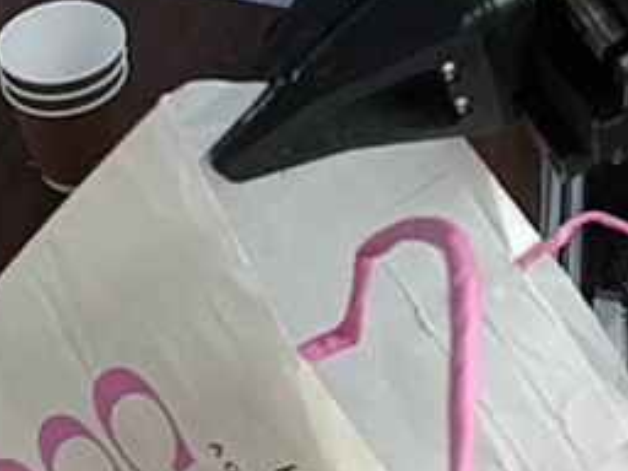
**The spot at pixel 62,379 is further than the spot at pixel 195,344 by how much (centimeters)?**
3.2 centimeters

